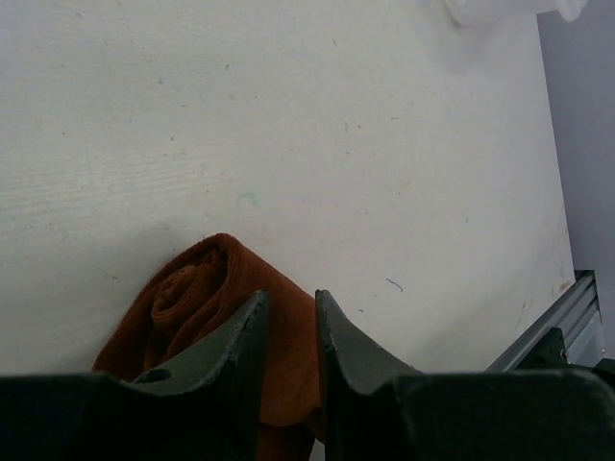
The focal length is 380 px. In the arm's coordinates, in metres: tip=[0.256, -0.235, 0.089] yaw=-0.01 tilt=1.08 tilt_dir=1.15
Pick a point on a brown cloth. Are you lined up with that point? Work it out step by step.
Brown cloth: pixel (206, 283)
Going straight down, the gripper lands at: (211, 288)
Error right in the picture ≈ -0.017 m
Error up in the picture ≈ 0.004 m
Picture right, in the arm's axes = (cos(yaw), sin(yaw)) = (cos(-0.01), sin(-0.01)) = (1.000, -0.010)
Picture up, in the arm's axes = (-sin(yaw), cos(yaw)) = (0.010, 1.000)
Move = error right * picture right + error up * picture up = -0.017 * (1.000, -0.010) + 0.004 * (0.010, 1.000) = (-0.017, 0.004) m
Goal = tip + move = (0.256, -0.235) + (-0.017, 0.004) = (0.239, -0.231) m
Distance to move = sqrt((-0.017)^2 + 0.004^2) = 0.017 m
Lined up (within 0.02 m)? 0.017 < 0.02, so yes
